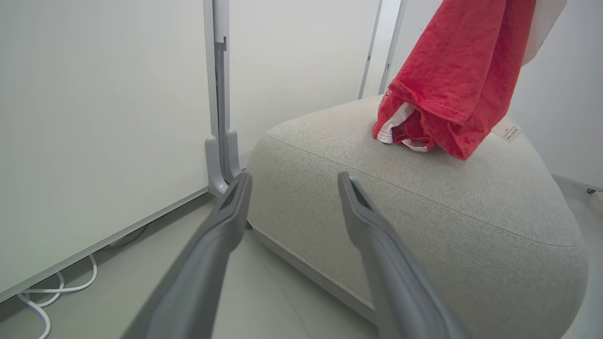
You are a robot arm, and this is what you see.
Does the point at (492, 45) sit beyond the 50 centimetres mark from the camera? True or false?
false

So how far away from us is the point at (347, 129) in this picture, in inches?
17.7

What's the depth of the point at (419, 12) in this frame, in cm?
113.6

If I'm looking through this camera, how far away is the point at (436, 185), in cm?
31.5

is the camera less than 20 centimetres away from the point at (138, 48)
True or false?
false

